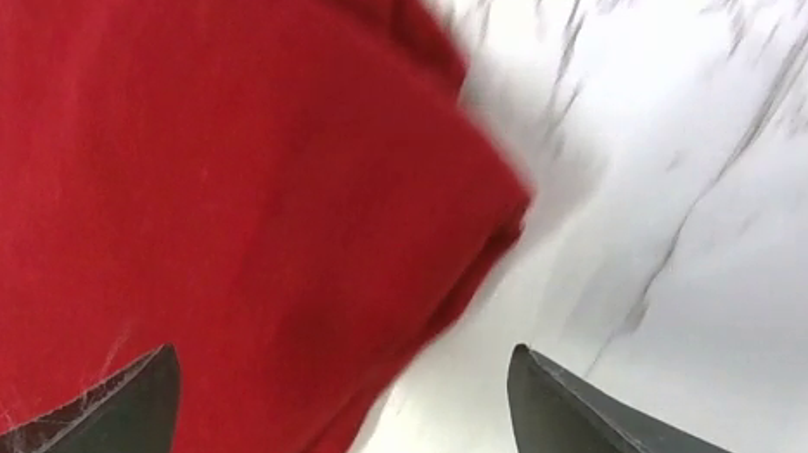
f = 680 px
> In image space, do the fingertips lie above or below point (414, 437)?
The fingertips appear above point (414, 437) in the frame.
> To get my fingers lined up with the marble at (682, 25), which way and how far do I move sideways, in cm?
7.3 cm right to line up with the marble at (682, 25).
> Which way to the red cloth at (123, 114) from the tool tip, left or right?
For the red cloth at (123, 114), it's left.
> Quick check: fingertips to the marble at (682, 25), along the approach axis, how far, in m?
Roughly 0.051 m.
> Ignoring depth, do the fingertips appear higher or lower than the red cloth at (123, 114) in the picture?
In the picture, the fingertips appear lower than the red cloth at (123, 114).
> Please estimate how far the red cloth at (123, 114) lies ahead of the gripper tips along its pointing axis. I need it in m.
Something like 0.070 m.
